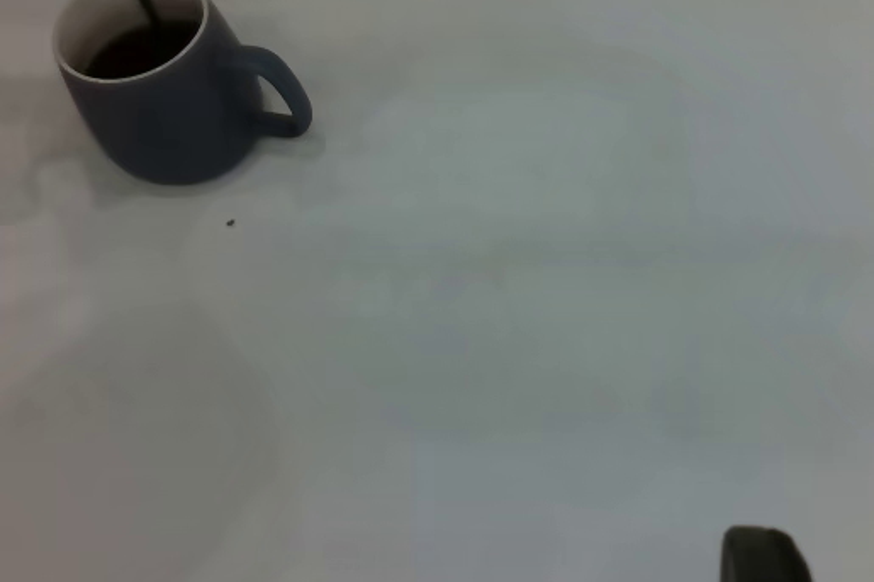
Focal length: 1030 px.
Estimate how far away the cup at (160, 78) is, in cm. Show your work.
Physical size ≈ 9.2 cm
Opposite edges: (83, 118), (237, 39)
Size in pixels = √((237 − 83)² + (118 − 39)²) = 173 px
Distance from the camera = focal length × physical size ÷ size in pixels = 1030 × 9.2 ÷ 173 = 54.8 cm
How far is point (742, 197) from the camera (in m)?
0.58
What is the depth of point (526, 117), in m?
0.62
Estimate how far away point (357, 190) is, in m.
0.59
